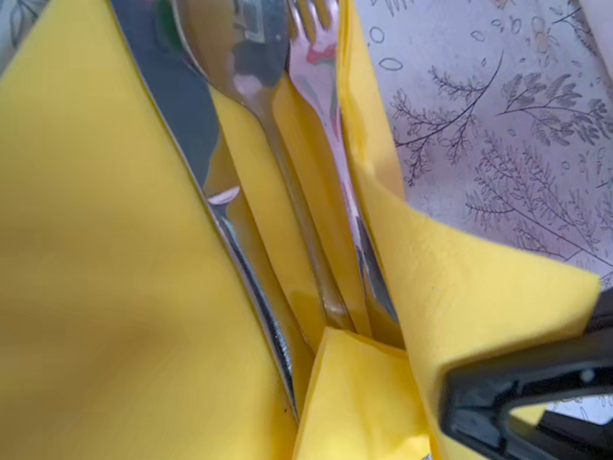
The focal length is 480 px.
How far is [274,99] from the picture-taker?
0.156 meters

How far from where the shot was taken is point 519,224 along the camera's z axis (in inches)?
8.54

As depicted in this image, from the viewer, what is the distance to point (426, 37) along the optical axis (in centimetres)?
19.2

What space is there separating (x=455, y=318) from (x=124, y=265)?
0.281ft

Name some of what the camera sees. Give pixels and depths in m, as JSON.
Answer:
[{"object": "spoon", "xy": [234, 2], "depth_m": 0.145}, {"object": "napkin", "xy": [19, 328], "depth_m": 0.125}, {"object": "knife", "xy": [160, 69], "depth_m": 0.140}]

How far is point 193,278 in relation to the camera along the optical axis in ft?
0.469

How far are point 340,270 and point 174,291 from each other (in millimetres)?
53

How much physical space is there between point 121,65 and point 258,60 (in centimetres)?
3.7

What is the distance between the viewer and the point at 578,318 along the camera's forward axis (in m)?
0.102

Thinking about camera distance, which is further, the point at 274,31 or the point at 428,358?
the point at 274,31

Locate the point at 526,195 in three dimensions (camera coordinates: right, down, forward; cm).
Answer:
(10.9, -1.5, 22.1)

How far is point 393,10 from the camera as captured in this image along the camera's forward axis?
0.183 meters

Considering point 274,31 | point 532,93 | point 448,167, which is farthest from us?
point 532,93

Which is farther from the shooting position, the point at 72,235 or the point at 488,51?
the point at 488,51

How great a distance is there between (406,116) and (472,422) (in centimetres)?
11.4

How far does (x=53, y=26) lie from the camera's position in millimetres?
130

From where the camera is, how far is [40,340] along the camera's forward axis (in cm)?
12.6

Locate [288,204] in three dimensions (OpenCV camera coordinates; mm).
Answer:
(-4, -7, 157)
